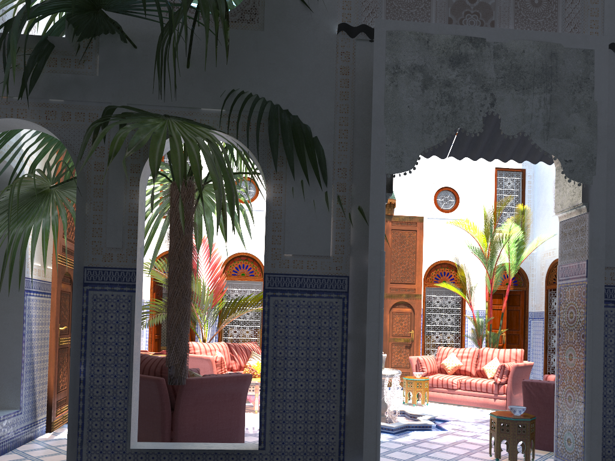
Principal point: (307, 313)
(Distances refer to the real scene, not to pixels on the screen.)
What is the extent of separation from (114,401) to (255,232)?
16.3 ft

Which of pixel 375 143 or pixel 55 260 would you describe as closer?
pixel 375 143

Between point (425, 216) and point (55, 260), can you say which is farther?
point (425, 216)

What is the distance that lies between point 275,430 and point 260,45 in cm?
212

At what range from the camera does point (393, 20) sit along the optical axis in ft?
8.78

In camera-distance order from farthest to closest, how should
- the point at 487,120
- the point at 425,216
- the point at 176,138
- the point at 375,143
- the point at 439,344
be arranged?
the point at 439,344 → the point at 425,216 → the point at 487,120 → the point at 375,143 → the point at 176,138

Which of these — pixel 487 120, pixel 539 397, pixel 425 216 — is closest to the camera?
pixel 487 120

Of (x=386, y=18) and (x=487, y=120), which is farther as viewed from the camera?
(x=487, y=120)

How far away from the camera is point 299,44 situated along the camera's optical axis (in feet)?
9.57

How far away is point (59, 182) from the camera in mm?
3621

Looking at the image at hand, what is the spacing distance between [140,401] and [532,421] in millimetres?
2689

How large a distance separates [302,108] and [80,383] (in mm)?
1921

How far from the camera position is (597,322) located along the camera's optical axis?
2736 millimetres

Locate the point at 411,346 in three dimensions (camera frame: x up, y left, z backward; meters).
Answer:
(-0.48, -1.50, -7.60)

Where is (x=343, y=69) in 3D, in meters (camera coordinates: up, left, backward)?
(1.36, -0.20, -2.94)

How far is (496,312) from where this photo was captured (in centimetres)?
780

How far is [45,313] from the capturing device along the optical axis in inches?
160

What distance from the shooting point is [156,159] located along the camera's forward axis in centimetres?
231

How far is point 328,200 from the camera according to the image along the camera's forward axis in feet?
9.56

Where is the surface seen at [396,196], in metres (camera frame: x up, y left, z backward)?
(1.71, -1.30, -7.67)

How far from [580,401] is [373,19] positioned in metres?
2.38

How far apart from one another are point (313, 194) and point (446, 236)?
17.2 feet

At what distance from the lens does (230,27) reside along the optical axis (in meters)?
2.90
